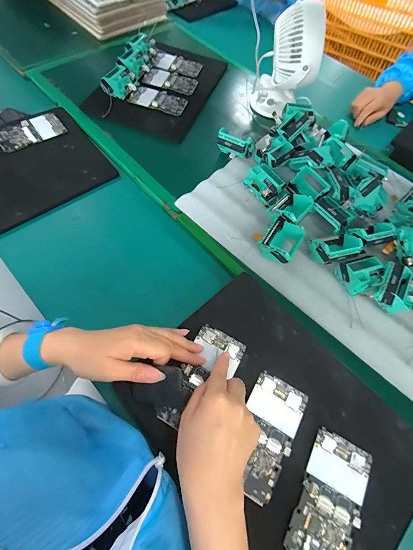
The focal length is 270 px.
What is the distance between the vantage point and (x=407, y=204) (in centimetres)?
49.7

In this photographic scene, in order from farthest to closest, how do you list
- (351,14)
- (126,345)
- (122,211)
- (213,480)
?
(351,14)
(122,211)
(126,345)
(213,480)

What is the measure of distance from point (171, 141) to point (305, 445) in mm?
580

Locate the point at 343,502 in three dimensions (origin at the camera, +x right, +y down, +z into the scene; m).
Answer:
(0.153, 0.254, 0.298)

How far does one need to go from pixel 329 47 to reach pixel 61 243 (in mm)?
1527

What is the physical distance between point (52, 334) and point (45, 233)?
0.854ft

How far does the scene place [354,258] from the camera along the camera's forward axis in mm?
445

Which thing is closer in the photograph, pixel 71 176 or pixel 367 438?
pixel 367 438

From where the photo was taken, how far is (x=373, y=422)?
1.115ft

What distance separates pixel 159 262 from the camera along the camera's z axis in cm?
57.1

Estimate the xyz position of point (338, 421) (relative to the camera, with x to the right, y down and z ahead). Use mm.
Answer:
(167, 185, 336)

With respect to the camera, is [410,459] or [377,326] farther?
[377,326]

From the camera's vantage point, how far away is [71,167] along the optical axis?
520 mm

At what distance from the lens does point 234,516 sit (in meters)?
0.23

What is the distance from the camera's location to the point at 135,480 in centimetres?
23.3

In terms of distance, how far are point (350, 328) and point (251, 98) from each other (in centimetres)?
56.2

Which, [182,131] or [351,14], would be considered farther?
[351,14]

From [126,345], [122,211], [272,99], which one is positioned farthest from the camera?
[272,99]

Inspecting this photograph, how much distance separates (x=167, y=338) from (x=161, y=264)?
0.26 m

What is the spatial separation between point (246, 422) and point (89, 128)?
61.6 centimetres

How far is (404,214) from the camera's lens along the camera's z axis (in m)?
0.49

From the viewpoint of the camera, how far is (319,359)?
36.6cm

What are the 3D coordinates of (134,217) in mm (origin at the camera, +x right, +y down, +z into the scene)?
(-150, -120, 551)
